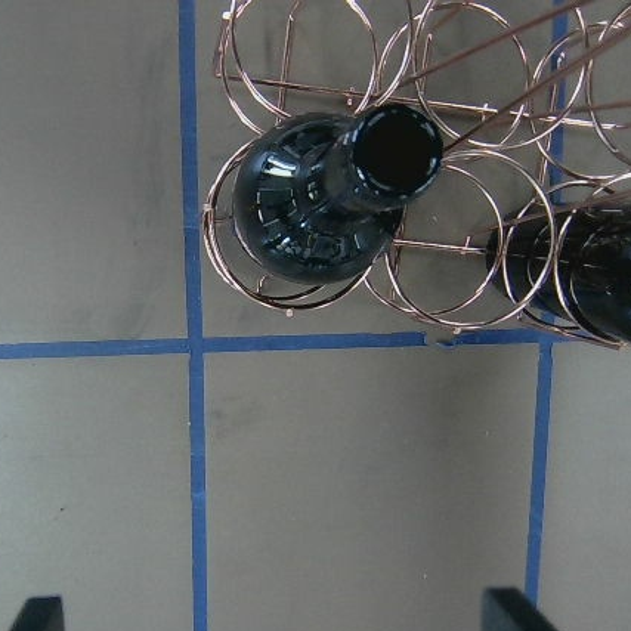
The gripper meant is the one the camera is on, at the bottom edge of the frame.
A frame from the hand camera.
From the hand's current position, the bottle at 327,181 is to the right.
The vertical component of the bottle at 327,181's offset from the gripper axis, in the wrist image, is 11.0 centimetres up.
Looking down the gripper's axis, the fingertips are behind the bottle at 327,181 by 7.7 centimetres.
